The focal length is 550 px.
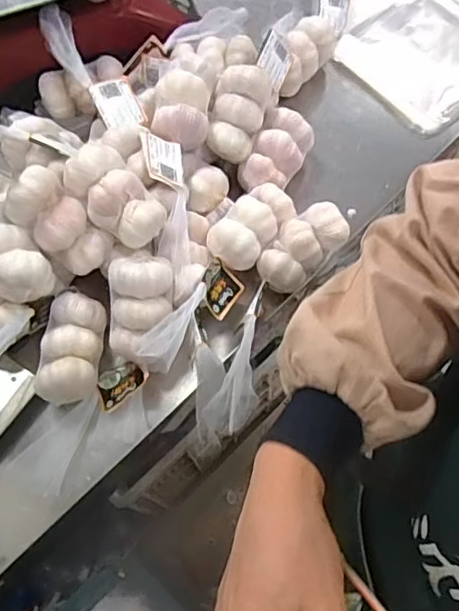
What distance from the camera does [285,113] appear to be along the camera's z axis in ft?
2.162

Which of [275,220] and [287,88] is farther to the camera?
[287,88]

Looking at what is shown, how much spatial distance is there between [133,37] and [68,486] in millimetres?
545

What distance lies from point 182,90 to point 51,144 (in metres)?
0.152

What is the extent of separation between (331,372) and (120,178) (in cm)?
33.1

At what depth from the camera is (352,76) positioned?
75.2 cm

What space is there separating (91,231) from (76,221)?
0.019 meters

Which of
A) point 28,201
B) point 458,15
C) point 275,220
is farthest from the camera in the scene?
point 458,15

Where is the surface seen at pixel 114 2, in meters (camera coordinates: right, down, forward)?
(-0.138, -0.365, 0.696)

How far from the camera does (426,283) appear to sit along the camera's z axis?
1.145 feet

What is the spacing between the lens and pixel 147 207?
1.798 feet

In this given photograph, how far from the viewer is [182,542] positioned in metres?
1.202

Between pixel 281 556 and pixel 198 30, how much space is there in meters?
0.668

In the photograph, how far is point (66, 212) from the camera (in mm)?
555

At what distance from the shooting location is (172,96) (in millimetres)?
612

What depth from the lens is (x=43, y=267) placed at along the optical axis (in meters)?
0.545

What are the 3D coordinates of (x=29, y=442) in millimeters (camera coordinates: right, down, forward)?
(-206, 143, 559)

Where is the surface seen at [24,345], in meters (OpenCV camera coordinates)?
(-0.224, 0.046, 0.603)

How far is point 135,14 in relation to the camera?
708mm

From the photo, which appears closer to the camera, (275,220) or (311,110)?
(275,220)

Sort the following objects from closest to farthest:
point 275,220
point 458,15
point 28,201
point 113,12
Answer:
point 28,201 → point 275,220 → point 113,12 → point 458,15

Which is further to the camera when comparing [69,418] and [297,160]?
[297,160]

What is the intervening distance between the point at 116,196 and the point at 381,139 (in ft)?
1.198
